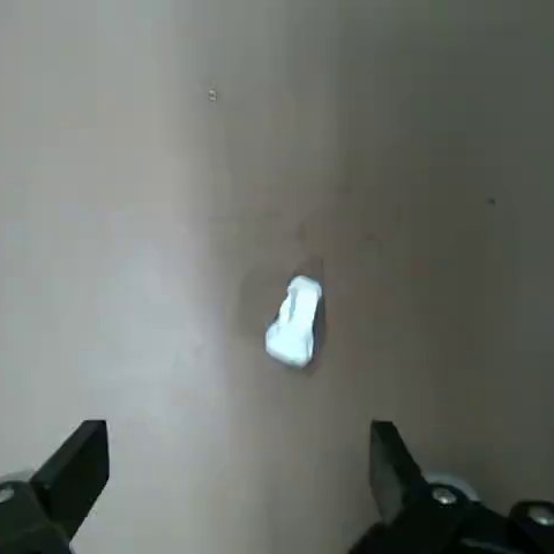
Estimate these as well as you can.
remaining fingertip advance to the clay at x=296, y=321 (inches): 6
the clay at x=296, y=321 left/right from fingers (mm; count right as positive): +26
